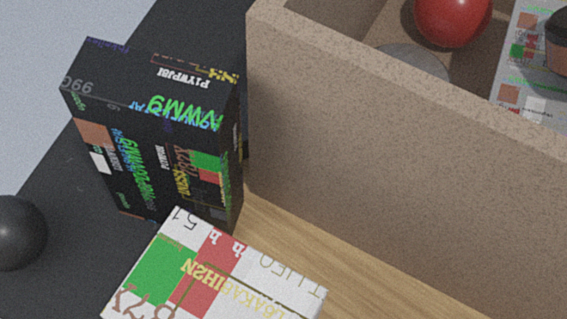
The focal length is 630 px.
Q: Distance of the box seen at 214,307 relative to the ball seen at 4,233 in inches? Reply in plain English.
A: The distance of the ball seen at 4,233 from the box seen at 214,307 is about 8.1 inches.
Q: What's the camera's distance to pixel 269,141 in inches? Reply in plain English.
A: The camera sees pixel 269,141 at a depth of 16.9 inches.
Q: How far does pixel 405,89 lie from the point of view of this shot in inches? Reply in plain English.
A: The depth of pixel 405,89 is 12.2 inches.
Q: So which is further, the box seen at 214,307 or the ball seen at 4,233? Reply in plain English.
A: Ranking the box seen at 214,307 and the ball seen at 4,233 by depth, the farther comes out as the ball.
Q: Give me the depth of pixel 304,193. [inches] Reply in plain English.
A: The z-distance from the camera to pixel 304,193 is 18.4 inches.
